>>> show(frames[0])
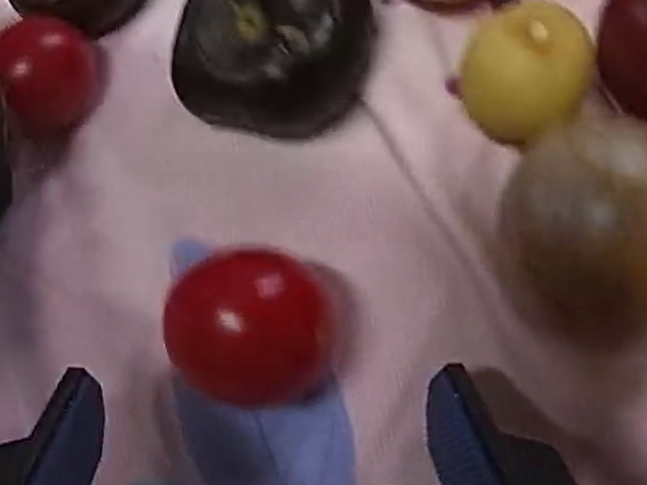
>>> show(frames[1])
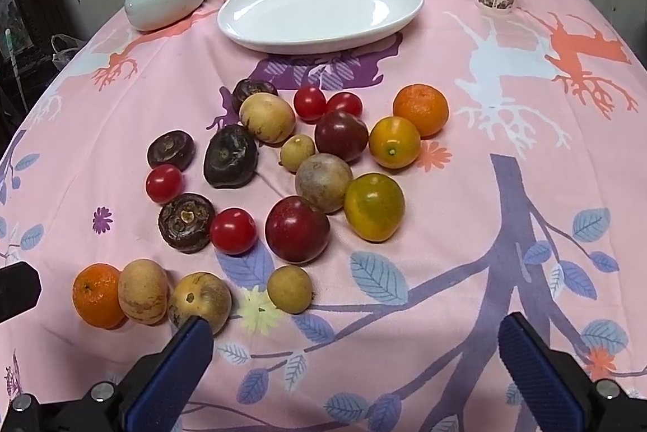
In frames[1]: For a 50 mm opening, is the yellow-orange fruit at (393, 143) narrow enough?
Yes.
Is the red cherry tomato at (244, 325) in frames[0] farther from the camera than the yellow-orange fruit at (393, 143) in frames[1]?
No.
